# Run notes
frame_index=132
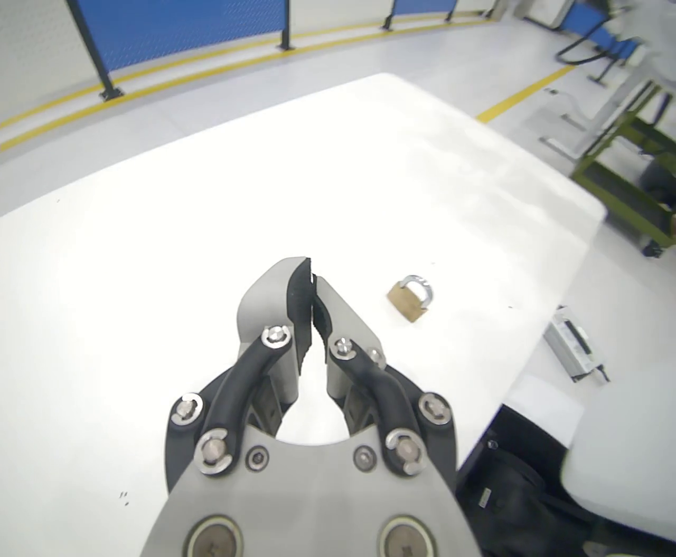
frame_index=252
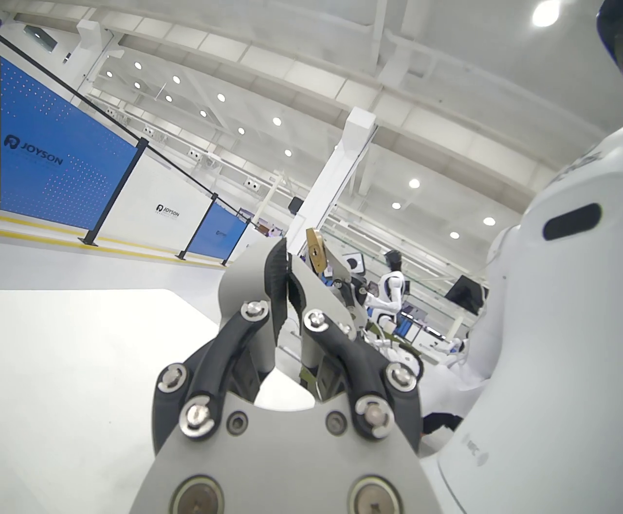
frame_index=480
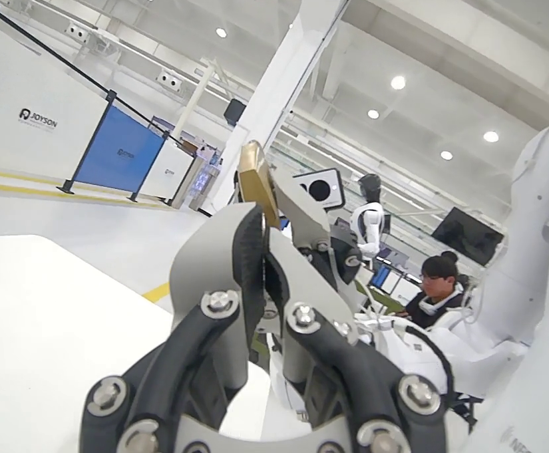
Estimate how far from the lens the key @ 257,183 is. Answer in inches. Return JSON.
{"estimate_in": 5.2}

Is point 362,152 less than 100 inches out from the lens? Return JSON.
{"estimate": false}

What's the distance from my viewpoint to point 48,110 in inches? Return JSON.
{"estimate_in": 103.1}

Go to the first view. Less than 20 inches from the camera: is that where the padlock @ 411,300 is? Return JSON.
{"estimate": true}

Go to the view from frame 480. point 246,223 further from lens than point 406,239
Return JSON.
{"estimate": false}

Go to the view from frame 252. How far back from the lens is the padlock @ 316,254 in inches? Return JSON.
{"estimate_in": 9.2}

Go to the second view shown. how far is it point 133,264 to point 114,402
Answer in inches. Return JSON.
{"estimate_in": 98.0}

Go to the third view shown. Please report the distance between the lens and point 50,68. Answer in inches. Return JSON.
{"estimate_in": 96.1}

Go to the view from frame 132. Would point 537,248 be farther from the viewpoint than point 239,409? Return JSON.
{"estimate": true}

